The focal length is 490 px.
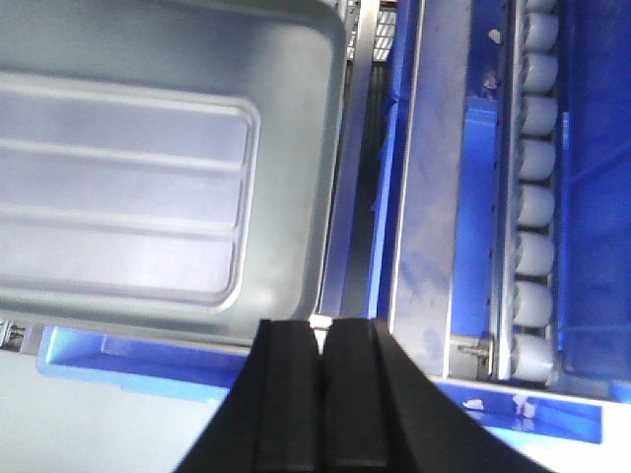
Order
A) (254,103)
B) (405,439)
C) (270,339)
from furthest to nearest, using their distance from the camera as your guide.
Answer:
(254,103) → (270,339) → (405,439)

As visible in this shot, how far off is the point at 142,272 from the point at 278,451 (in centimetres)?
26.3

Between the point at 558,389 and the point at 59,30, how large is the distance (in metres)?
0.435

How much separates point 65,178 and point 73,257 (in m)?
0.056

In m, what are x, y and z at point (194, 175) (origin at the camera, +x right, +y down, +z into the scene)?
(-0.083, -0.030, 0.334)

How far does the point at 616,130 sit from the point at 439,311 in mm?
158

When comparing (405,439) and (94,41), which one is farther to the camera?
(94,41)

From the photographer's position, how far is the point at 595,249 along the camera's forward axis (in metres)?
0.310

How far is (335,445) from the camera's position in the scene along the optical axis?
74mm

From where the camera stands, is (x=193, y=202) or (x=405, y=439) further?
(x=193, y=202)

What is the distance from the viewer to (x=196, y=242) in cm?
32.0

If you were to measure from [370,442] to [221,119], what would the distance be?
0.991 ft

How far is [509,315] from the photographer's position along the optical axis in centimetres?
33.8

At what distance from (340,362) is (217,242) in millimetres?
237

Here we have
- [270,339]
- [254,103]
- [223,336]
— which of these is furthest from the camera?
[254,103]

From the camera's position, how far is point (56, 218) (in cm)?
32.0

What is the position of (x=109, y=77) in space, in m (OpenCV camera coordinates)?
(-0.148, -0.103, 0.351)

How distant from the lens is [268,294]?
31.0 centimetres

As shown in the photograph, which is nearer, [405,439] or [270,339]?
[405,439]

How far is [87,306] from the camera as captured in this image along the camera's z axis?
0.993ft

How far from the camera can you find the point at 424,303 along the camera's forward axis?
11.77 inches

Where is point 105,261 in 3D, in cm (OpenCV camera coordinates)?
(-13.4, 2.6, 31.2)

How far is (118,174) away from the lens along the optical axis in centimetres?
33.2
